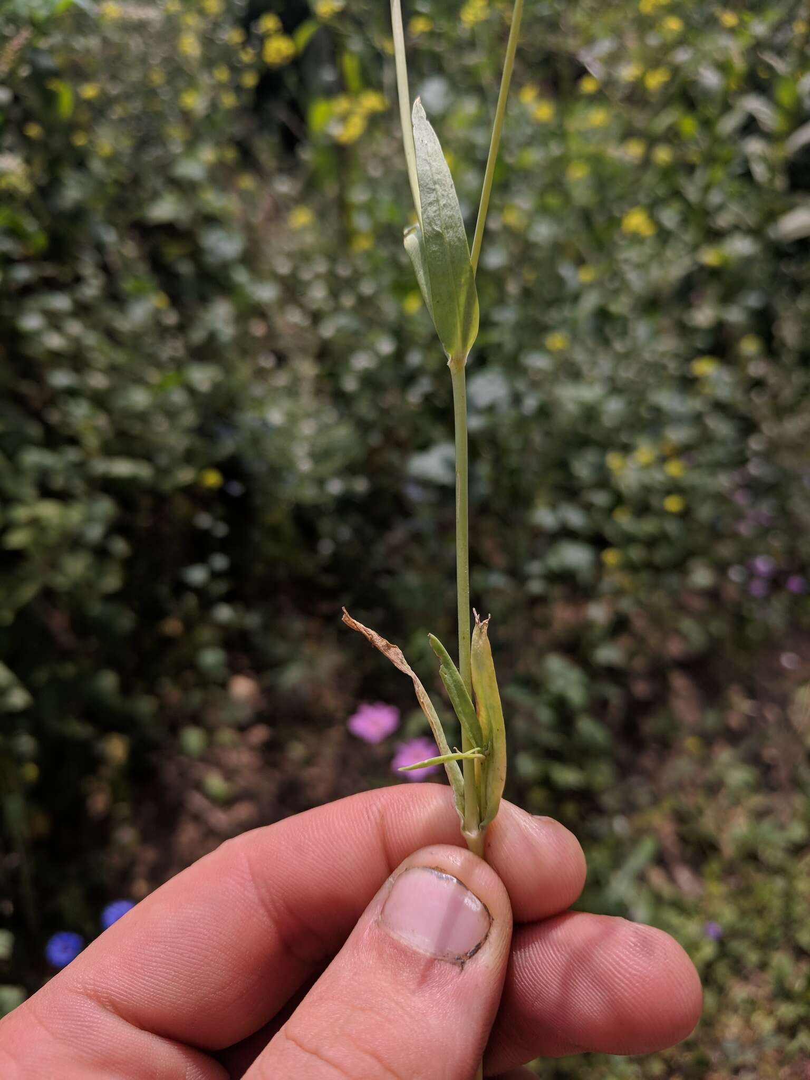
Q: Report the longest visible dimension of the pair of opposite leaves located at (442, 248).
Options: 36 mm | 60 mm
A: 36 mm
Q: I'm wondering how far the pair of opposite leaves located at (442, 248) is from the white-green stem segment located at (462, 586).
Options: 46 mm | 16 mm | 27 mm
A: 46 mm
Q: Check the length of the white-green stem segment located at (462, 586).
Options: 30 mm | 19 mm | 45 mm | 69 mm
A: 69 mm
